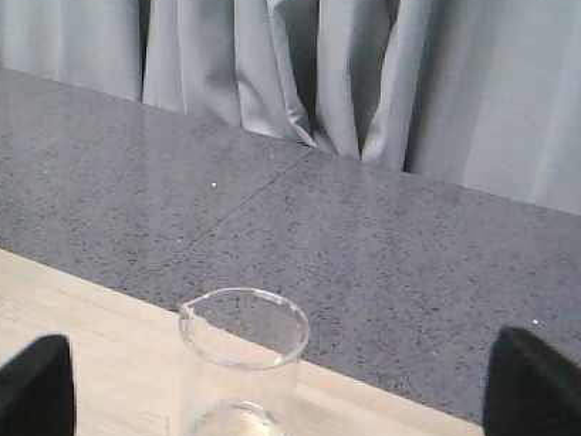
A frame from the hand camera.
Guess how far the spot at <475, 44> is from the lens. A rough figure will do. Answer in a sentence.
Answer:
I'd say 0.60 m.
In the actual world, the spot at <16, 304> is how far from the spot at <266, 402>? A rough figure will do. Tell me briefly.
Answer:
About 0.17 m apart.
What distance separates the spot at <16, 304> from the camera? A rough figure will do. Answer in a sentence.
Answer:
It's about 0.36 m away.
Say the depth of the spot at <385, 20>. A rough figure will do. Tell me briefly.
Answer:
0.60 m from the camera.
